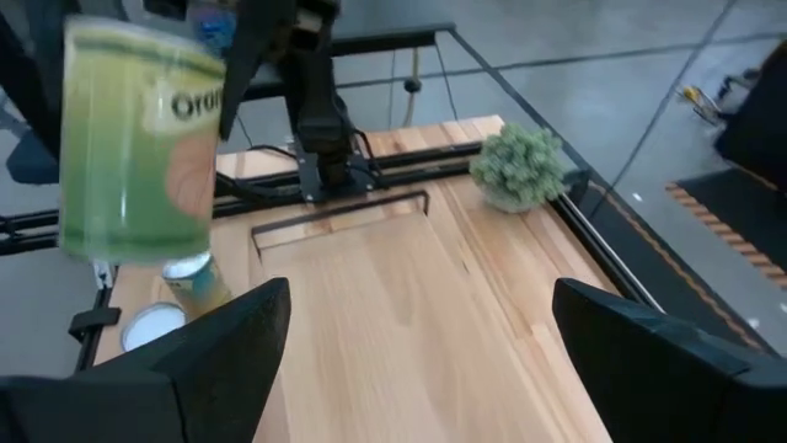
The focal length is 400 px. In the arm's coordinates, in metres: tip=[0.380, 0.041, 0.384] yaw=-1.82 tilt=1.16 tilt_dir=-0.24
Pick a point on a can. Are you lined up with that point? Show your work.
Can: at (143, 75)
Going straight down, the gripper lands: below the image
Gap right in the image ≈ -0.111 m
Gap up in the image ≈ 0.093 m
Image right, in the arm's axes = (cos(yaw), sin(yaw)) = (cos(-1.82), sin(-1.82)) = (-0.247, -0.969)
Image up, in the arm's axes = (-sin(yaw), cos(yaw)) = (0.969, -0.247)
Move = gap right * image right + gap up * image up = -0.111 * (-0.247, -0.969) + 0.093 * (0.969, -0.247) = (0.118, 0.085) m
Goal = tip + move = (0.380, 0.041) + (0.118, 0.085) = (0.498, 0.126) m
Length of the move = sqrt(0.118^2 + 0.085^2) = 0.145 m
Lined up (within 0.02 m)? 0.145 >= 0.02, so no
